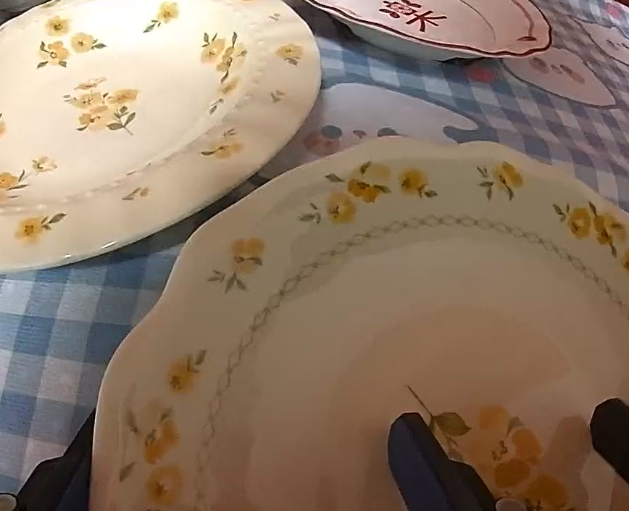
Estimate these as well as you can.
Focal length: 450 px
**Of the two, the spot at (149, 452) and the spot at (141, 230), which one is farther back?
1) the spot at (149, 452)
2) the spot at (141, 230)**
2)

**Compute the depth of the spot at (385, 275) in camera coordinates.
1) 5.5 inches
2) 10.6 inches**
1)

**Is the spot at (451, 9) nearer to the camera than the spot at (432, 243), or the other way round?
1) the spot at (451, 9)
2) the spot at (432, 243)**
2)

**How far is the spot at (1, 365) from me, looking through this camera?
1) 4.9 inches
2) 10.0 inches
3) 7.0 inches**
1)

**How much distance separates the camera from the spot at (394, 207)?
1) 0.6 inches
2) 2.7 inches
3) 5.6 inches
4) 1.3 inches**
3)

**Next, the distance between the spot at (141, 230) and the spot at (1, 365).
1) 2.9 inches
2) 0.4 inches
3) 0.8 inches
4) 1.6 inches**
1)

